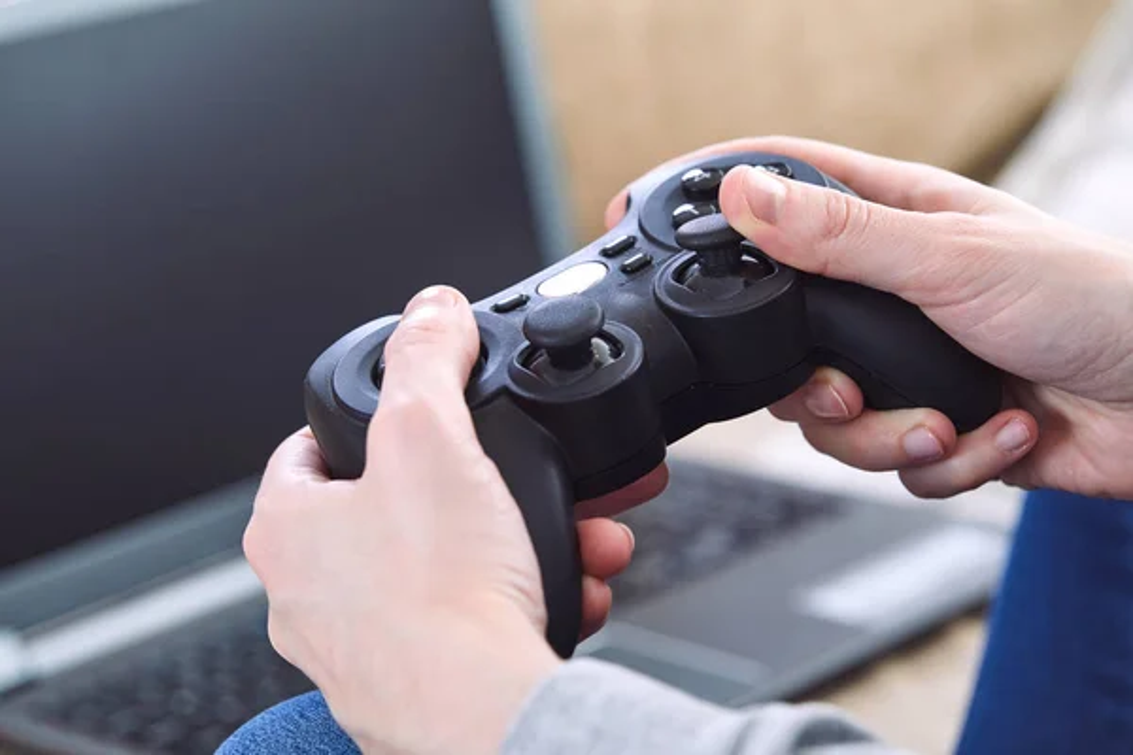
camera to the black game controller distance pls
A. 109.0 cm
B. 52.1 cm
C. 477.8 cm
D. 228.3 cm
B
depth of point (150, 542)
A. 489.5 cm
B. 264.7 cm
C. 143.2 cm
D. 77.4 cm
D
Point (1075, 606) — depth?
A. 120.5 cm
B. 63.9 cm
B
